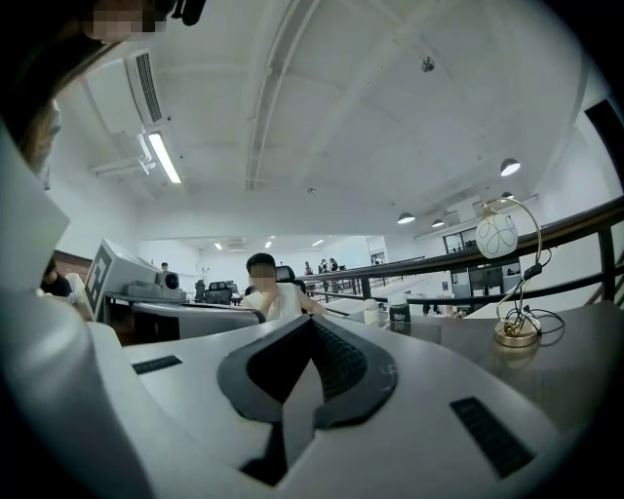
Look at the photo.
- If you measured from the camera, how much farther would the spot at pixel (237, 170) be than the spot at pixel (291, 286), in cm? Answer in a sentence.
- Along the depth axis, the spot at pixel (237, 170) lies beyond the spot at pixel (291, 286) by 174cm.
- How much distance separates the camera from the spot at pixel (220, 260), in cm? Answer in a sentence.
- The distance between the lens and the spot at pixel (220, 260) is 462cm.
- Give me the depth of the spot at pixel (297, 172). Answer in cm. Answer in a sentence.
- The spot at pixel (297, 172) has a depth from the camera of 338cm.
- Is the spot at pixel (410, 193) farther from the camera than the spot at pixel (318, 307), or is it the other way around? Answer in a sentence.
- Of the pair the spot at pixel (410, 193) and the spot at pixel (318, 307), the one farther out is the spot at pixel (410, 193).
- I'm checking: the spot at pixel (348, 325) further than 20cm from the camera?
- No
- In three-dimensional space, how far apart are the spot at pixel (348, 325) and the spot at pixel (220, 260), in cm? Answer in a sentence.
- In the real scene, the spot at pixel (348, 325) and the spot at pixel (220, 260) are separated by 557cm, point to point.
